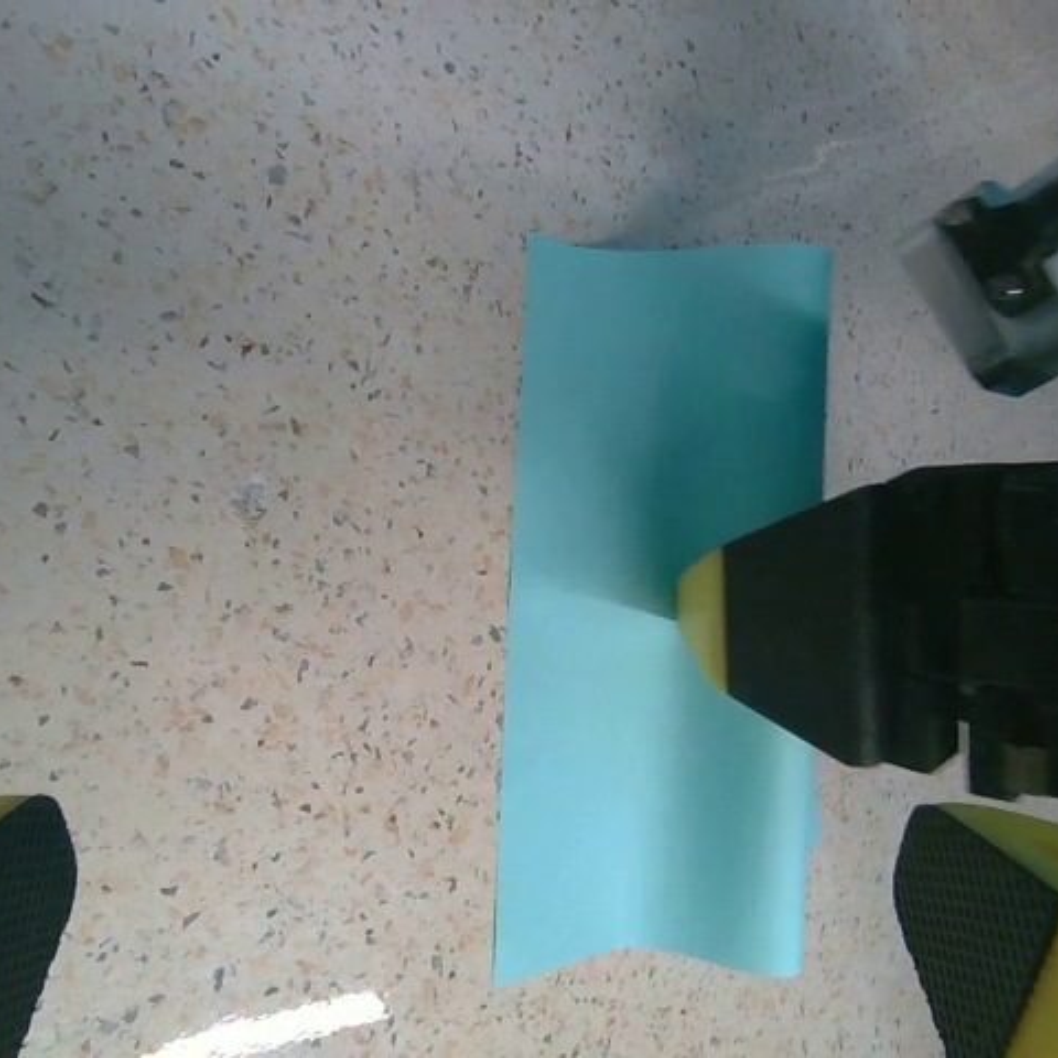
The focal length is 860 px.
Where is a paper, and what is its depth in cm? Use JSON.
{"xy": [657, 810], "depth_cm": 25.3}
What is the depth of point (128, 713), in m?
0.160
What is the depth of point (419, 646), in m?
0.203
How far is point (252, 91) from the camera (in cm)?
18.1
